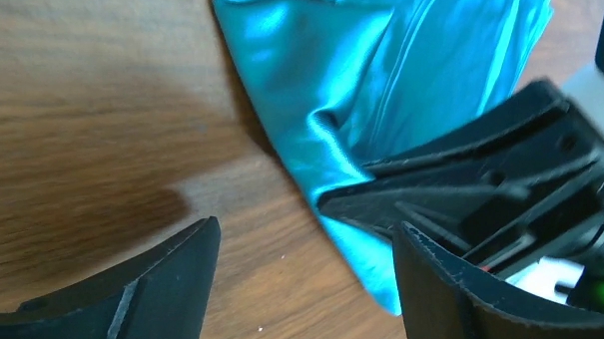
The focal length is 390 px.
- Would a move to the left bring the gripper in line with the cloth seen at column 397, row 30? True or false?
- False.
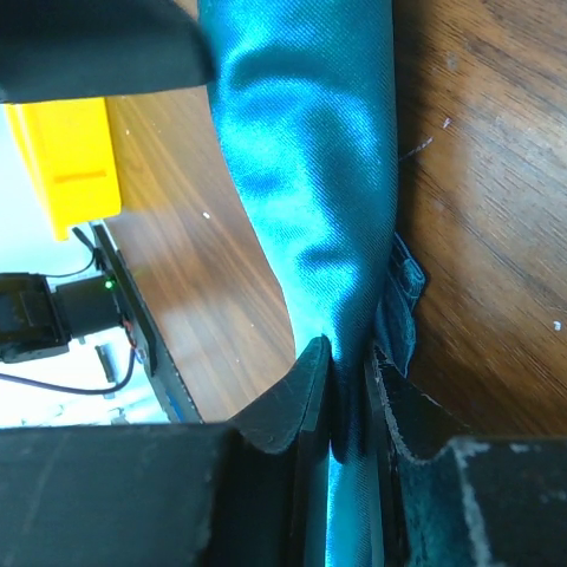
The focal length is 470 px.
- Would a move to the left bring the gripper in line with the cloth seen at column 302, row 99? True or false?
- True.
